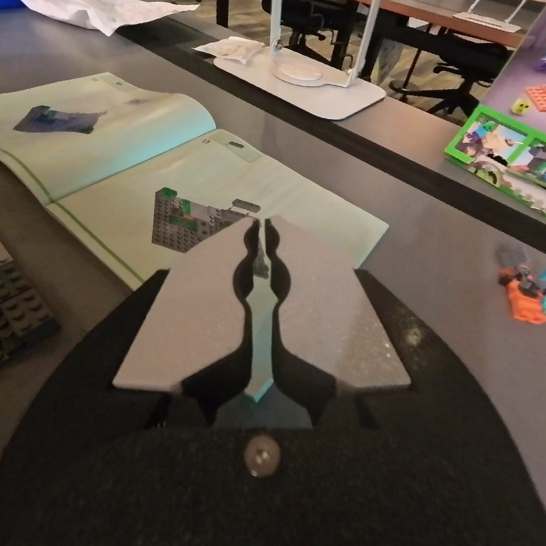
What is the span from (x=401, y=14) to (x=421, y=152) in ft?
4.284

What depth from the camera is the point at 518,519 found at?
52 mm

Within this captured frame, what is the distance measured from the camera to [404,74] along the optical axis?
2.606 metres

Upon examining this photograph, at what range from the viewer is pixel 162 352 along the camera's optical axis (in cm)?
7.2

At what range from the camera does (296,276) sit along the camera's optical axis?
94 millimetres

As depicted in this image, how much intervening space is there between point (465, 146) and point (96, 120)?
36.4 centimetres

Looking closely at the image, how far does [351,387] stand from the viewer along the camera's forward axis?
0.067 meters

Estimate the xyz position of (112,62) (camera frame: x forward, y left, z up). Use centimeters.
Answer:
(37.6, 21.6, 28.6)

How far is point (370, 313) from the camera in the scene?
0.083m

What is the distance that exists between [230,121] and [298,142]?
0.081 m

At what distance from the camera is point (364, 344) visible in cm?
7.5

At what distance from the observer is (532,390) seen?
18.9 centimetres

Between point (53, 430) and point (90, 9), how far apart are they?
0.558 metres

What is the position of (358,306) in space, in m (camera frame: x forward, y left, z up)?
(0.085, -0.023, -0.008)

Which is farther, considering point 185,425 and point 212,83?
point 212,83

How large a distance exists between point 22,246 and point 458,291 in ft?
0.972

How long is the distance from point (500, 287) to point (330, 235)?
128mm

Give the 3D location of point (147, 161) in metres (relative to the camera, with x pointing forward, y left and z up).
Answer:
(0.256, 0.111, 0.100)

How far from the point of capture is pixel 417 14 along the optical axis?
1143 millimetres

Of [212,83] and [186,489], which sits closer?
[186,489]
